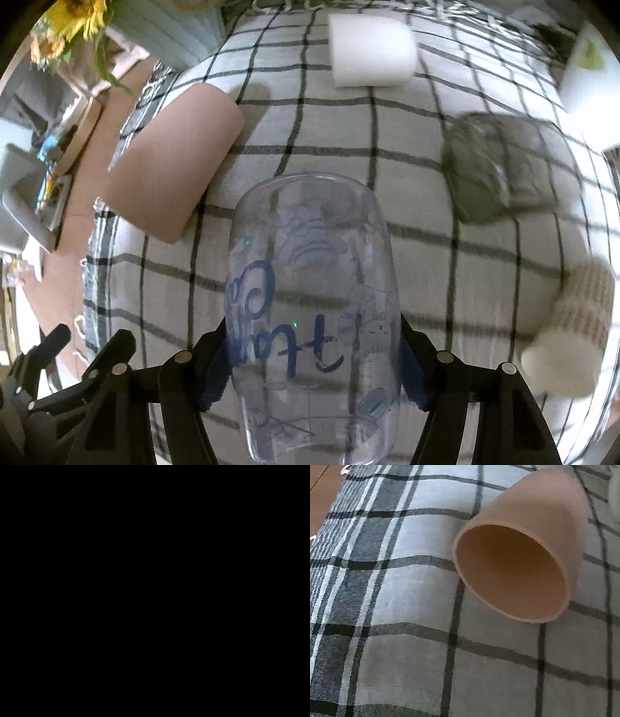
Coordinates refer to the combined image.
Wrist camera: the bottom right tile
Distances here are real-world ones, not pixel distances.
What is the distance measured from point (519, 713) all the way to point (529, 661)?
0.034 meters

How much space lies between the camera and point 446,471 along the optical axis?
25.1 cm

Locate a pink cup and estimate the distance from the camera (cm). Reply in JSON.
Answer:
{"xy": [523, 547], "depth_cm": 19.5}

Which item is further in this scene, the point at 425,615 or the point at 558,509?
the point at 425,615

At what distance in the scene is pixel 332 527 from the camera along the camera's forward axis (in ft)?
0.673

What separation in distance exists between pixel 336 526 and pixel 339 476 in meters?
0.084

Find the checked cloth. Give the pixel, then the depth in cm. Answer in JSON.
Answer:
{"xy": [410, 662], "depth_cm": 15.7}

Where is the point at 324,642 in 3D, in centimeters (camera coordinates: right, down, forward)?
(-9.1, 3.1, 15.6)

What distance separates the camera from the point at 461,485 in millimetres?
241

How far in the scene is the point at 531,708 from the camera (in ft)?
0.501

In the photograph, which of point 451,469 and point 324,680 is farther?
point 451,469

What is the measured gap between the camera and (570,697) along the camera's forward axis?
159 millimetres

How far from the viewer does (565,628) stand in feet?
0.596

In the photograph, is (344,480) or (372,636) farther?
(344,480)

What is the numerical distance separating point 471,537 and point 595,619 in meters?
0.111

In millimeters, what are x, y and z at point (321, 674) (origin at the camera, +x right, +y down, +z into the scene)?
(-90, 50, 146)

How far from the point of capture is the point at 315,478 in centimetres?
24.9

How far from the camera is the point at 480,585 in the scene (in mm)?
180
